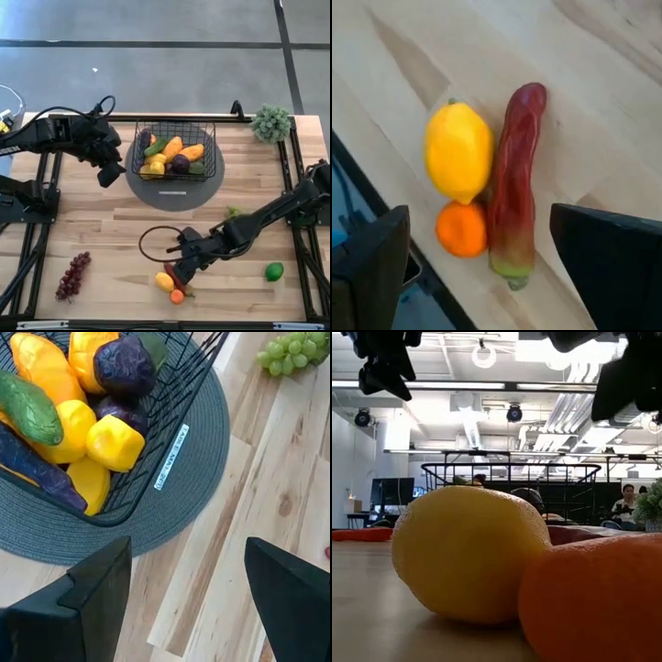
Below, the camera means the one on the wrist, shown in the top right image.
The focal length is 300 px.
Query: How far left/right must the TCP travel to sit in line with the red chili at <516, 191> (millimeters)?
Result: 27 mm right
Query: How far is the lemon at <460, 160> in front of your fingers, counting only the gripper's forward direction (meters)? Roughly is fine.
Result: 0.08 m
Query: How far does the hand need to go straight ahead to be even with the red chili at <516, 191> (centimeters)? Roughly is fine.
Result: 7 cm
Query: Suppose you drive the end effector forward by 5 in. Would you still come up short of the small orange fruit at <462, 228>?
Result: no
